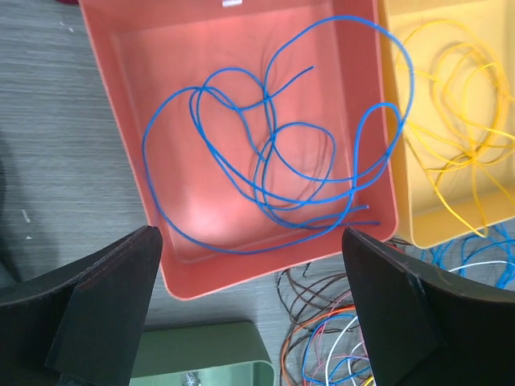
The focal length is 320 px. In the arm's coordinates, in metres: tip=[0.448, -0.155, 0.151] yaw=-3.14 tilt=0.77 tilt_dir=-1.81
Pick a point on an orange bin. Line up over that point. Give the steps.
Orange bin: at (158, 47)
Going straight down, the gripper lands at: (219, 195)
Gap right in the image ≈ -0.046 m
Gap up in the image ≈ 0.117 m
Image right, in the arm's axes = (cos(yaw), sin(yaw)) = (cos(-3.14), sin(-3.14)) = (-1.000, -0.002)
Image up, in the arm's axes = (-sin(yaw), cos(yaw)) = (0.002, -1.000)
Move = gap right * image right + gap up * image up = -0.046 * (-1.000, -0.002) + 0.117 * (0.002, -1.000) = (0.046, -0.117) m
Target = tip + move = (0.448, -0.155) + (0.046, -0.117) = (0.494, -0.272) m
Distance to move = sqrt(0.046^2 + (-0.117)^2) = 0.126 m
Lined up to begin with (within 0.02 m)? 0.126 >= 0.02, so no
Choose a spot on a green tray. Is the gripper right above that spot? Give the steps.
Green tray: at (226, 354)
Going straight down, the gripper lands at: (219, 195)
Gap right in the image ≈ -0.001 m
Gap up in the image ≈ -0.121 m
Image right, in the arm's axes = (cos(yaw), sin(yaw)) = (cos(-3.14), sin(-3.14)) = (-1.000, -0.002)
Image up, in the arm's axes = (-sin(yaw), cos(yaw)) = (0.002, -1.000)
Move = gap right * image right + gap up * image up = -0.001 * (-1.000, -0.002) + (-0.121) * (0.002, -1.000) = (0.001, 0.121) m
Target = tip + move = (0.448, -0.155) + (0.001, 0.121) = (0.449, -0.034) m
Distance to move = sqrt(0.001^2 + 0.121^2) = 0.121 m
Lined up (within 0.02 m)? 0.121 >= 0.02, so no
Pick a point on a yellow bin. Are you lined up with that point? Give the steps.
Yellow bin: at (426, 224)
Going straight down, the gripper lands at: (219, 195)
Gap right in the image ≈ 0.192 m
Gap up in the image ≈ -0.029 m
Image right, in the arm's axes = (cos(yaw), sin(yaw)) = (cos(-3.14), sin(-3.14)) = (-1.000, -0.002)
Image up, in the arm's axes = (-sin(yaw), cos(yaw)) = (0.002, -1.000)
Move = gap right * image right + gap up * image up = 0.192 * (-1.000, -0.002) + (-0.029) * (0.002, -1.000) = (-0.192, 0.029) m
Target = tip + move = (0.448, -0.155) + (-0.192, 0.029) = (0.256, -0.126) m
Distance to move = sqrt((-0.192)^2 + 0.029^2) = 0.194 m
Lined up (within 0.02 m)? 0.194 >= 0.02, so no
